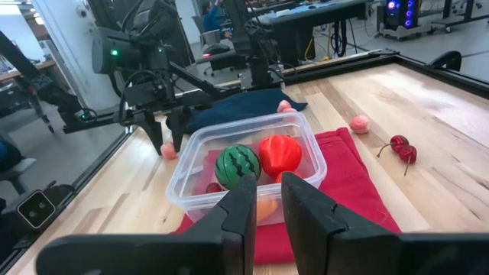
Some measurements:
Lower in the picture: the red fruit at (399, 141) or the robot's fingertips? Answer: The robot's fingertips.
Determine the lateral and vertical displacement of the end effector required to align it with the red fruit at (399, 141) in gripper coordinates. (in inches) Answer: Right: 8.0 in and down: 2.6 in.
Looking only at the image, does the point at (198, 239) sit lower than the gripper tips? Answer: Yes.
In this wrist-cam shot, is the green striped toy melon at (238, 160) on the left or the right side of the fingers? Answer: Left.
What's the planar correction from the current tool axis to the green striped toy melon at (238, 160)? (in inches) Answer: Left: 0.7 in and down: 3.1 in.
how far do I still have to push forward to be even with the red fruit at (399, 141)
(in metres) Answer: 0.221 m.
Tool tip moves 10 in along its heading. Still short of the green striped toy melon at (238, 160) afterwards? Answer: No.
